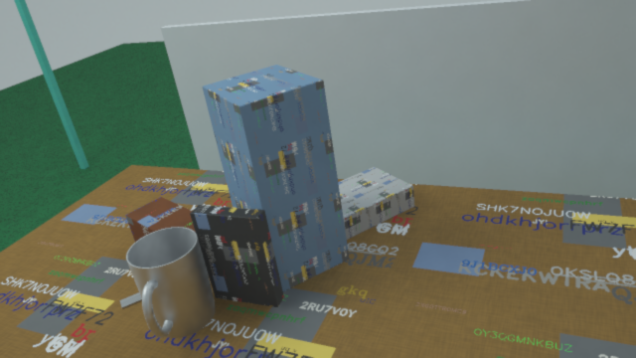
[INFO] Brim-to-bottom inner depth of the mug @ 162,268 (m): 0.099 m
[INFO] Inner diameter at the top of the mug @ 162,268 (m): 0.076 m
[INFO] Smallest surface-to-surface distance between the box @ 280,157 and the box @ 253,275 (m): 0.007 m
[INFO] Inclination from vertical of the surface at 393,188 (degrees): 89 deg
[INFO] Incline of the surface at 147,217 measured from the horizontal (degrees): 0 deg
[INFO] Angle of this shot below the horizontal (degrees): 27 deg
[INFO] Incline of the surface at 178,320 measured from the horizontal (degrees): 87 deg
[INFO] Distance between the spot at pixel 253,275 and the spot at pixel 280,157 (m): 0.142 m
